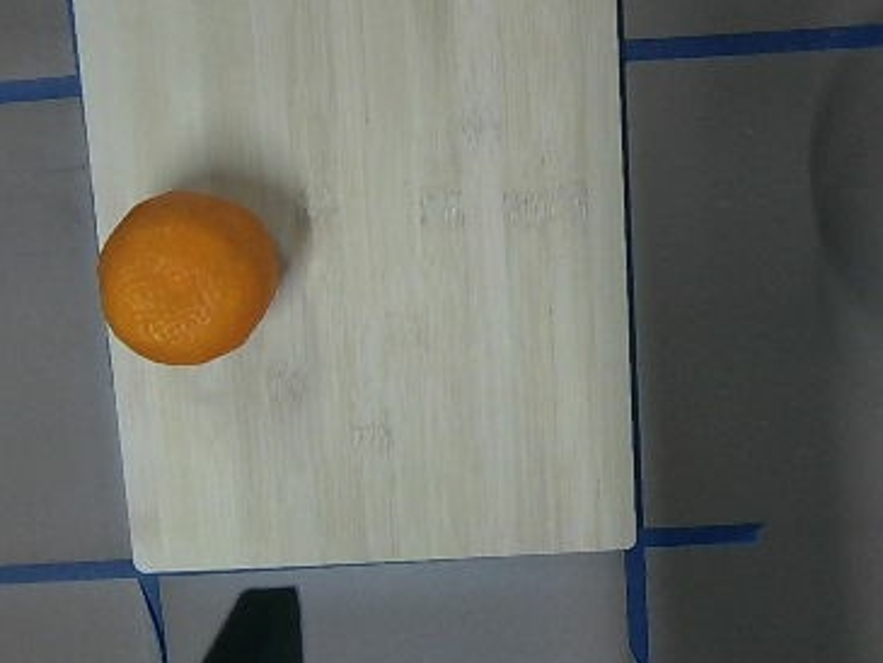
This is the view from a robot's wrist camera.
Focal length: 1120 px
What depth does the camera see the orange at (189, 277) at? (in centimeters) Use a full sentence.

From the lens, the orange at (189, 277) is about 44.9 cm away.

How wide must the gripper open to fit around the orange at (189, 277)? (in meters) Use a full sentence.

The estimated width of the orange at (189, 277) is 0.069 m.

